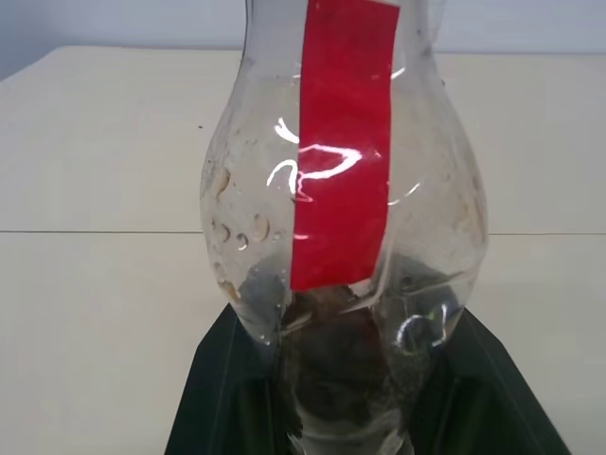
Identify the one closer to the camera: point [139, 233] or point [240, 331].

Point [240, 331].

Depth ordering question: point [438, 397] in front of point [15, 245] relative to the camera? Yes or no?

Yes.

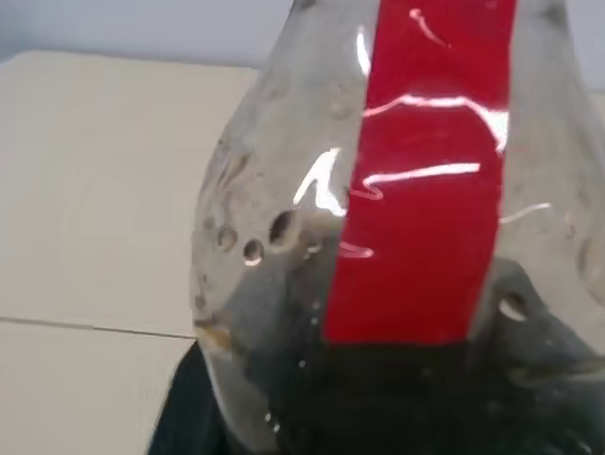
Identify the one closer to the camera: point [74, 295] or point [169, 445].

Point [169, 445].

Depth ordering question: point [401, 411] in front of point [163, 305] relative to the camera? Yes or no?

Yes.

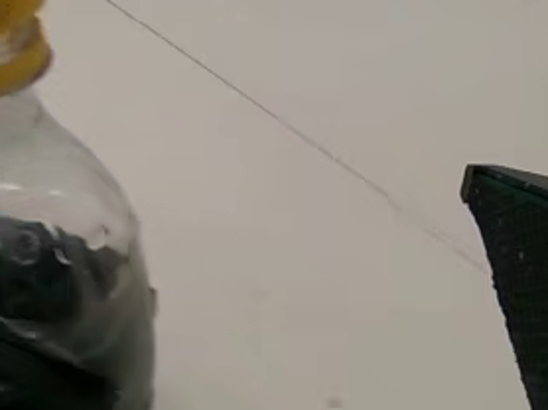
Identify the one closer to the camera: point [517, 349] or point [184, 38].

Point [517, 349].

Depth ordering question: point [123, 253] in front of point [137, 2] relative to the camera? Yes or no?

Yes.

